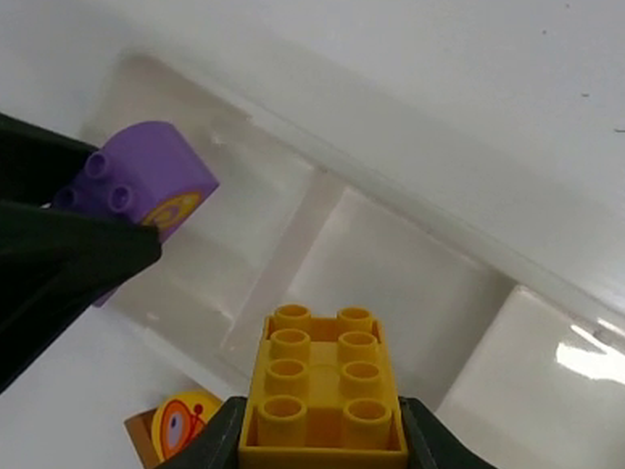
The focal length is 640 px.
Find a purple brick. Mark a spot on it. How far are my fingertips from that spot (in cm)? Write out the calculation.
Where the fingertips would meet: pixel (323, 411), depth ≈ 14.9 cm
Purple brick: pixel (139, 182), depth ≈ 20.6 cm
Ahead = object depth - fingertip depth = 20.6 - 14.9 = 5.7 cm
Right of the fingertips ≈ -6.1 cm
Down from the fingertips ≈ -6.6 cm
Total distance = √(ahead² + right² + down²) = √(5.7² + (-6.1)² + (-6.6)²) = 10.6 cm
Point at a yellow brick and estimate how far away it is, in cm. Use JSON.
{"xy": [321, 397], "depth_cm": 13.3}
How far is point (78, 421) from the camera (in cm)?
33.1
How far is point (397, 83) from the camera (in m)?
0.272
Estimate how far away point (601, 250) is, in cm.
25.1
